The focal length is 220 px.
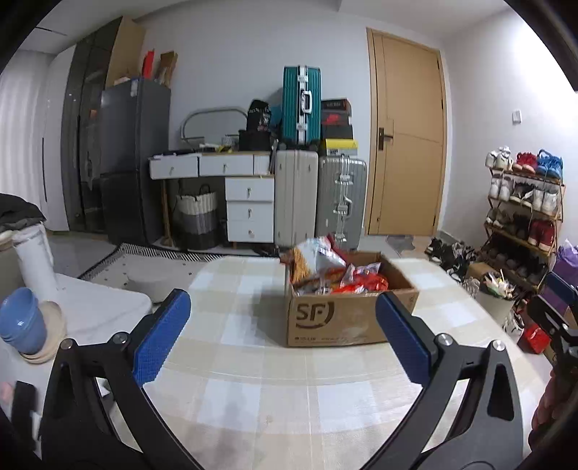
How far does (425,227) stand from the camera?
2426 millimetres

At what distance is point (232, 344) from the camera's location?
336 millimetres

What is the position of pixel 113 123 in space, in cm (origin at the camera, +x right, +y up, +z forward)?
(-151.0, 94.2, 139.8)

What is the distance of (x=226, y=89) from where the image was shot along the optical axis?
1.878m

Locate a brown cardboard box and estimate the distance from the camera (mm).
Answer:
(347, 318), 304 mm

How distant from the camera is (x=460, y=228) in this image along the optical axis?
2068 mm

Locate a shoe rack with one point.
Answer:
(520, 217)

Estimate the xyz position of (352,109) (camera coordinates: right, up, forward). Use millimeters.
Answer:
(736, 1244, 2003)

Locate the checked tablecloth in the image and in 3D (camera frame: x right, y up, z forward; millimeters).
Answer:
(253, 369), at (-44, -215, 288)

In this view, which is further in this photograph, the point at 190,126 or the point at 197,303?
the point at 190,126

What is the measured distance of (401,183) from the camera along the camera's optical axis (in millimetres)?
2258

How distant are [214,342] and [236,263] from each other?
0.304 metres

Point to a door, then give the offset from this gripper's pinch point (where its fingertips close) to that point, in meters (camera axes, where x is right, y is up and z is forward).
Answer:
[405,145], offset (1.396, 0.977, 1.993)

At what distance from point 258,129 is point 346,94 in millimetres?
1065

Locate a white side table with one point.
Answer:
(90, 311)

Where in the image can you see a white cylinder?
(34, 257)

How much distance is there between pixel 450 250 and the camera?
1678mm

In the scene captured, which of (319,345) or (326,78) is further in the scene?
(326,78)

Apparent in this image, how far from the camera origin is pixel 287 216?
180.7cm

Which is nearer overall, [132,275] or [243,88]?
[132,275]

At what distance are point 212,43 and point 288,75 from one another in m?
1.073

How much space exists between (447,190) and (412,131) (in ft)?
3.139

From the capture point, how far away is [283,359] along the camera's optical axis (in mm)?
312
